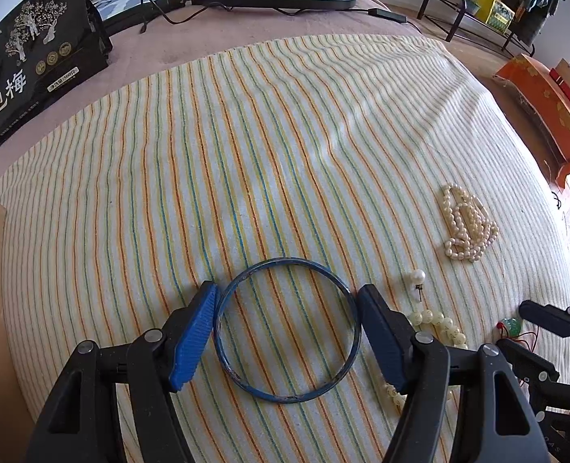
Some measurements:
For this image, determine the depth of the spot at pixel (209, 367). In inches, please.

4.0 in

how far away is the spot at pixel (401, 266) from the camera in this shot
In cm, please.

12.4 cm

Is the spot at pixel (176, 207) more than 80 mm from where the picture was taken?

yes

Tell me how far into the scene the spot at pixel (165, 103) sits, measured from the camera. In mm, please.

151 mm

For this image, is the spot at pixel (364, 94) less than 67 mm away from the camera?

no

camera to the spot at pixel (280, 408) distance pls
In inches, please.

3.8 in

